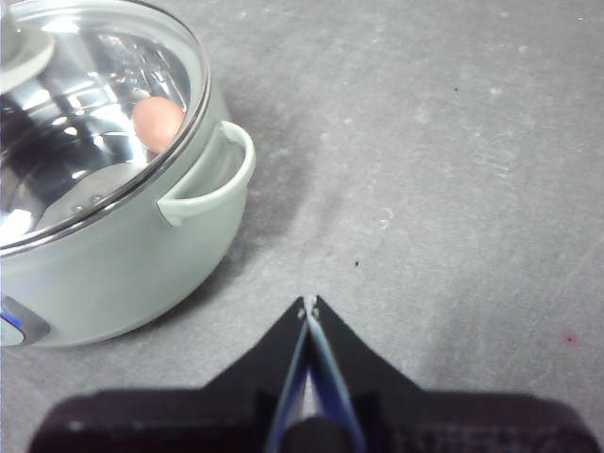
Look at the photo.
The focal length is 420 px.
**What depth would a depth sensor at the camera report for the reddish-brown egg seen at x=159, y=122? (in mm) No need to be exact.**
343 millimeters

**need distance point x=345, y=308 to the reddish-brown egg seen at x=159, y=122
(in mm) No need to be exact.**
209 millimeters

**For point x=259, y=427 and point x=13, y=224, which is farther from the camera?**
point x=13, y=224

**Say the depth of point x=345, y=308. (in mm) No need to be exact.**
323 millimeters

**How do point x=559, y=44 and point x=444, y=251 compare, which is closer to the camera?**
point x=444, y=251

